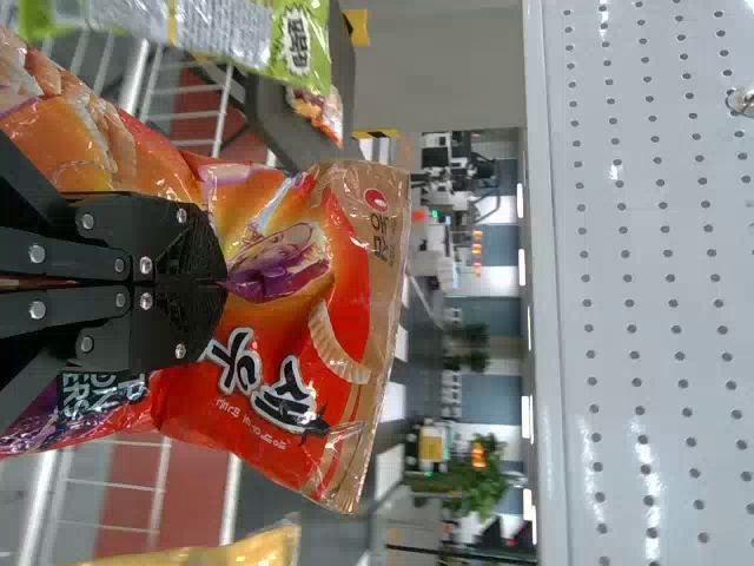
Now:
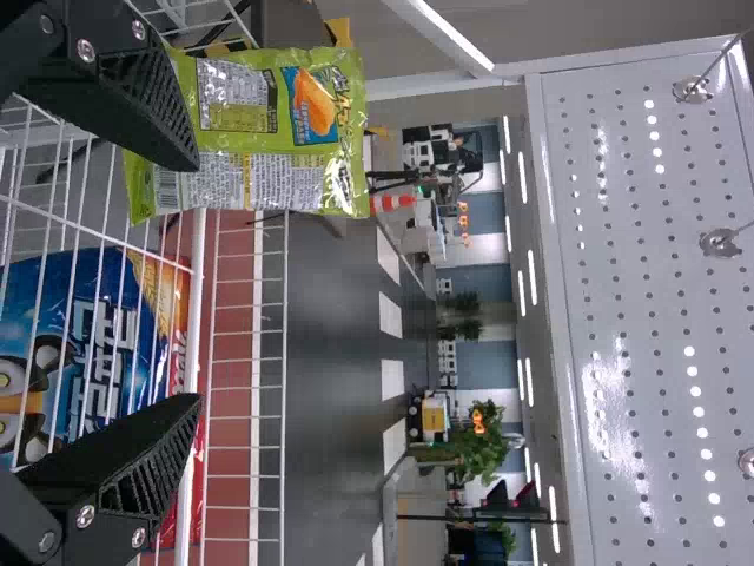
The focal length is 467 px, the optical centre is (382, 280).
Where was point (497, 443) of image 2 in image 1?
[496, 480]
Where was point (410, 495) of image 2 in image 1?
[401, 525]
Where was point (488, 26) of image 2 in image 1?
[508, 27]
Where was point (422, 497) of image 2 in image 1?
[414, 527]
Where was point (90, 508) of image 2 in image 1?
on the gripper
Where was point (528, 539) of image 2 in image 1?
out of view
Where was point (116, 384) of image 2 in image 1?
out of view
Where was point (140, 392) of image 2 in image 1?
hidden
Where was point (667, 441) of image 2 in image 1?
[672, 339]
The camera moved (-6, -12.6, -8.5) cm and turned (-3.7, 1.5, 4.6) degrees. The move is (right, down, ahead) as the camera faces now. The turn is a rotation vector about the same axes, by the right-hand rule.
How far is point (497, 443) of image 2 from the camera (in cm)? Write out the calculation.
In image 1: (496, 480)
Lens distortion: small
With the camera's turn undone = (496, 480) rotated by (3.7, -1.5, -4.6) degrees = (495, 435)
Parallax in y = 435 − 443 = -8 px, too small to triangulate
Depth by eye ≈ 655.1 cm
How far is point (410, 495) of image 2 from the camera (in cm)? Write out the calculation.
In image 1: (401, 525)
Lens distortion: small
With the camera's turn undone = (401, 525) rotated by (3.7, -1.5, -4.6) degrees = (406, 486)
Parallax in y = 486 − 495 = -9 px, too small to triangulate
Depth by eye ≈ 576.0 cm
